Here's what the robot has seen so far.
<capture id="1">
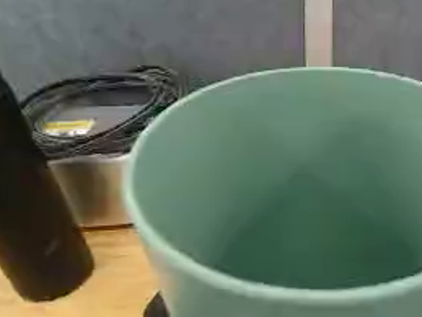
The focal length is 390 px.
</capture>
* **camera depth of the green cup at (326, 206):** 12.1 cm
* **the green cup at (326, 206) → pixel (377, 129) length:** 3.2 cm
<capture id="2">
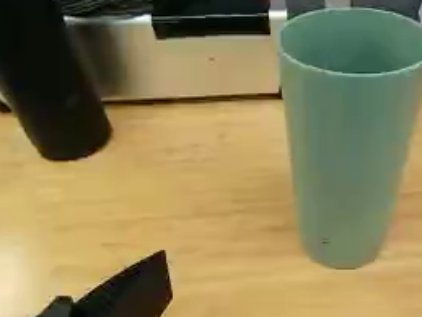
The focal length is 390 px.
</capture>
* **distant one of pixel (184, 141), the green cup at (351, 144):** pixel (184, 141)
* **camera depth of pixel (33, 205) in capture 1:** 40.6 cm
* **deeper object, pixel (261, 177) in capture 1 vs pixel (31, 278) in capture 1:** pixel (31, 278) in capture 1
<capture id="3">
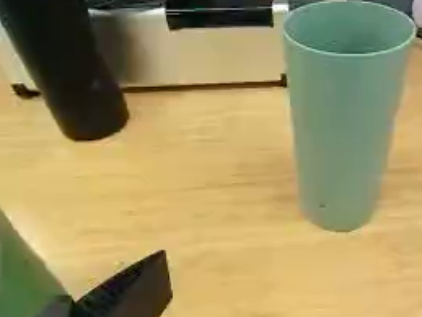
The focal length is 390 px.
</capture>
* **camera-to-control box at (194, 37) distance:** 50.0 cm
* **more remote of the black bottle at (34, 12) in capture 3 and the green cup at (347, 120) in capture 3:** the black bottle
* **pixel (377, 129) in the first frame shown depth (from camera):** 10.2 cm
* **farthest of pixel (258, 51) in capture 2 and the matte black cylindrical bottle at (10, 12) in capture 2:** pixel (258, 51) in capture 2
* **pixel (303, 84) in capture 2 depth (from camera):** 19.5 cm
